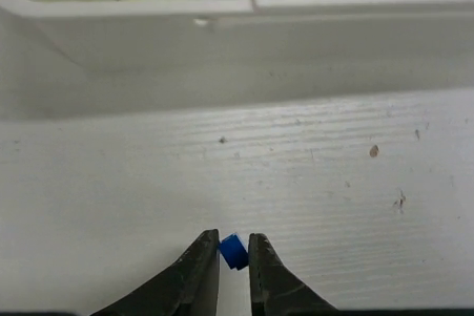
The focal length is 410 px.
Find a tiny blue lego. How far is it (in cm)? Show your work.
Position in the image: (231, 248)
Edge pixels: (226, 237), (242, 268)
Span in pixels = sqrt((242 - 226)^2 + (268 - 237)^2) = 35 px
Physical span ≈ 1.2 cm
Depth = focal length * physical span / span in pixels = 410 * 1.2 / 35 = 14.1 cm
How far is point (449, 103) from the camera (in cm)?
19.9
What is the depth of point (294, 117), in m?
0.183
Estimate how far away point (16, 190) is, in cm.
15.8
